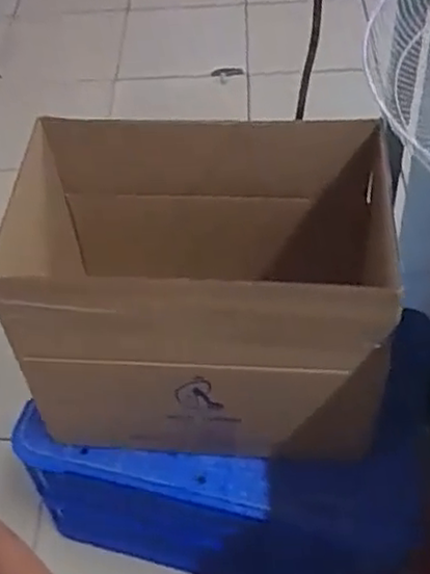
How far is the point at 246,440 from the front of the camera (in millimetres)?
982

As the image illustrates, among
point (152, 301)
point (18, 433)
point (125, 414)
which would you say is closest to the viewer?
point (152, 301)

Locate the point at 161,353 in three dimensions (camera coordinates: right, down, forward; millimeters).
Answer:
(-62, 77, 837)

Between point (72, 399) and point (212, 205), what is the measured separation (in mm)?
337

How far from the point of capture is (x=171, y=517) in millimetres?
1057

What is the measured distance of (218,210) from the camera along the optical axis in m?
1.041

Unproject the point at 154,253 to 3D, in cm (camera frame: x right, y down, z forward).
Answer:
(-9.4, -5.2, 111.5)

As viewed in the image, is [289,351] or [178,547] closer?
[289,351]

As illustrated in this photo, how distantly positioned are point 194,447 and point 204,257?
28.8 centimetres

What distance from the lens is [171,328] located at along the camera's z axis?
79.7cm

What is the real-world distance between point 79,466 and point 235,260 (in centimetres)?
38.3

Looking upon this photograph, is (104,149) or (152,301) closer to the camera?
(152,301)

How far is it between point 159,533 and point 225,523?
132mm

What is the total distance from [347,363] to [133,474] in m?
0.384

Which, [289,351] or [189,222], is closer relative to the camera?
[289,351]

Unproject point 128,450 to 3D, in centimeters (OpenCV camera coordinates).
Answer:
(-12.4, 23.4, 103.0)

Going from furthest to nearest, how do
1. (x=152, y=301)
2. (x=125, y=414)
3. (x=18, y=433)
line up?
(x=18, y=433), (x=125, y=414), (x=152, y=301)

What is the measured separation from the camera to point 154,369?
865mm

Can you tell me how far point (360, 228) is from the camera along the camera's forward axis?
1.024m

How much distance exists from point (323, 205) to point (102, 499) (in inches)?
21.15

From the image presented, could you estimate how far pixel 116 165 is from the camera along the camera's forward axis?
1.009 m

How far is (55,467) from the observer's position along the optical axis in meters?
1.054

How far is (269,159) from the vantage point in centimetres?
96.6
